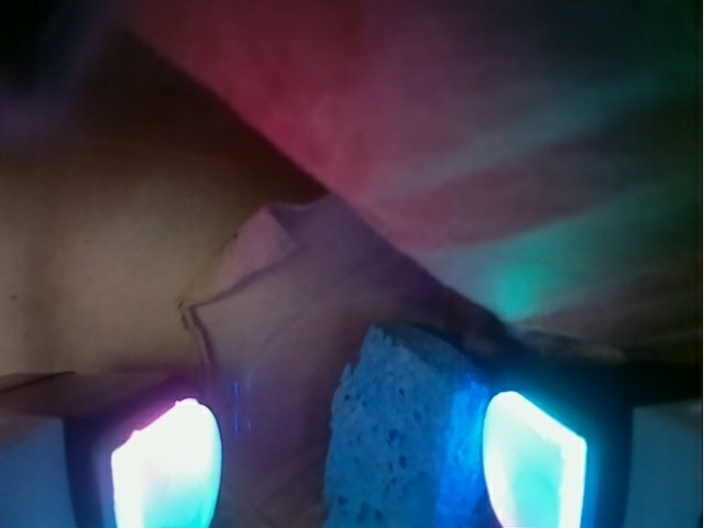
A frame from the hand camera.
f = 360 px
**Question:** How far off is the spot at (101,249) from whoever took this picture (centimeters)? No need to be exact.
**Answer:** around 7 centimeters

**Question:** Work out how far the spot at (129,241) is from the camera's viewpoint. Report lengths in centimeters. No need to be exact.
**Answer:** around 7 centimeters

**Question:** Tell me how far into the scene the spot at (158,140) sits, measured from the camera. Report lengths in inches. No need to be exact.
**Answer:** around 3 inches

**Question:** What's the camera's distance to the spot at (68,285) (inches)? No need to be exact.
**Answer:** around 3 inches

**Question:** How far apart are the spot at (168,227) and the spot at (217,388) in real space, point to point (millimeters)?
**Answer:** around 34 millimeters

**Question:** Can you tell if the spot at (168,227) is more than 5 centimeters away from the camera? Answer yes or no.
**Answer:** yes

